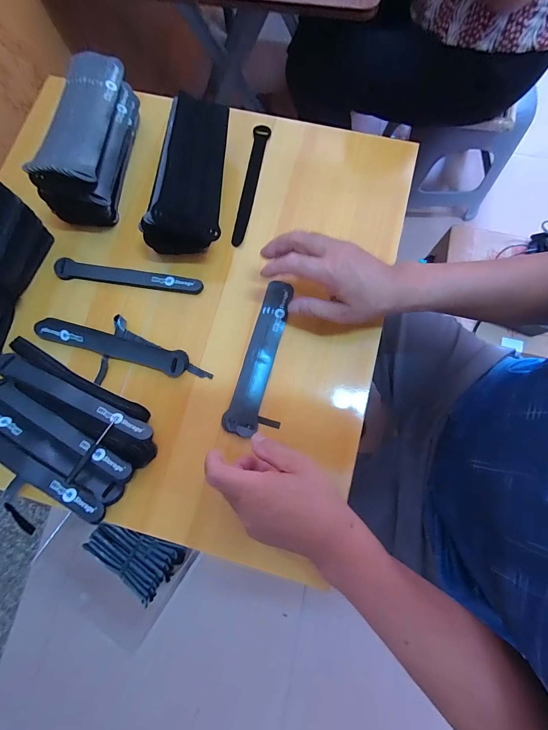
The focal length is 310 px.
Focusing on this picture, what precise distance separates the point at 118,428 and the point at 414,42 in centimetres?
81.9

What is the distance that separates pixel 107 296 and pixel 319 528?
37.9 cm

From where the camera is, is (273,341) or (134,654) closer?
(273,341)

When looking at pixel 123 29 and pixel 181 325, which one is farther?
pixel 123 29

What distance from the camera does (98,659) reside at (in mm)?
700

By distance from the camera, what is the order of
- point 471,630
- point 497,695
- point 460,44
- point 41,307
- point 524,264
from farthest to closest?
point 460,44
point 41,307
point 524,264
point 471,630
point 497,695

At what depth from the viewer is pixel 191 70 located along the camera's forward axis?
3.014 ft

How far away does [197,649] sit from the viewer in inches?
30.50

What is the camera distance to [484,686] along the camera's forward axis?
0.225 m

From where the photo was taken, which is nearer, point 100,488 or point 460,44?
point 100,488

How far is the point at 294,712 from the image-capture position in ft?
2.411

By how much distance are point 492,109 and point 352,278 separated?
64.7 cm

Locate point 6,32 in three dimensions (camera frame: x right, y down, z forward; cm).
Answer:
(-42.4, -52.8, 49.2)

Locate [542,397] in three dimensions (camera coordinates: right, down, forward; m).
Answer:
(0.236, 0.029, 0.273)

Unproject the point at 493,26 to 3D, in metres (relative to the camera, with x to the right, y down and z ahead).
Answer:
(0.355, -0.549, 0.502)

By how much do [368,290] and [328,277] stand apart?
45mm

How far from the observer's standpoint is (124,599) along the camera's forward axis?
74.0 cm

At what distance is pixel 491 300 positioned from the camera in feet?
1.078

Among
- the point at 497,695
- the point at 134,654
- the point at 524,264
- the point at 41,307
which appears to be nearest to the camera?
the point at 497,695

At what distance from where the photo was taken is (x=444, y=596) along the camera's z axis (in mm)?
272

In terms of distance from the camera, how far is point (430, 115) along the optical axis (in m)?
0.671

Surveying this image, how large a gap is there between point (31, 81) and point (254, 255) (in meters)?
0.553

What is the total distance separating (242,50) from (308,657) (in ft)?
4.656
